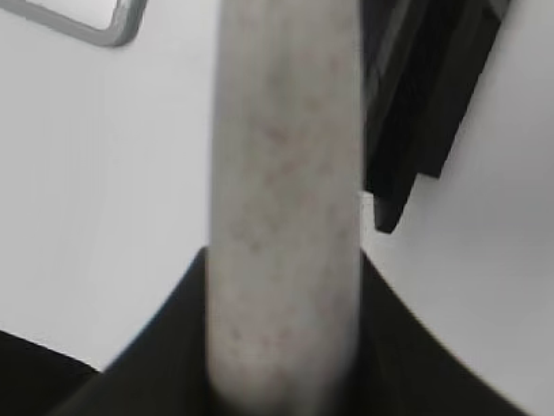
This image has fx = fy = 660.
Q: Estimate how far from the lens the spot at (546,53) is. (Unit: centimetres) Format: JSON
A: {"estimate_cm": 29.3}
Q: Camera-to-spot at (63,328) range, in centimetres? Format: JSON
A: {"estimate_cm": 36.7}
Q: What is the true 3D distance from the spot at (0,278) to the spot at (173,317), in centimetres? Format: JSON
A: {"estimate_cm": 30.0}
Q: Camera distance of the spot at (125,15), in centimetres? Format: JSON
A: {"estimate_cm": 30.7}
Q: Is the spot at (279,396) located more distant from the camera compared to the spot at (0,278)? Format: JSON
A: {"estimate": false}
Q: Which is more close to camera, the spot at (30,253) or the spot at (173,317)? Format: JSON
A: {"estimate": "spot at (173,317)"}
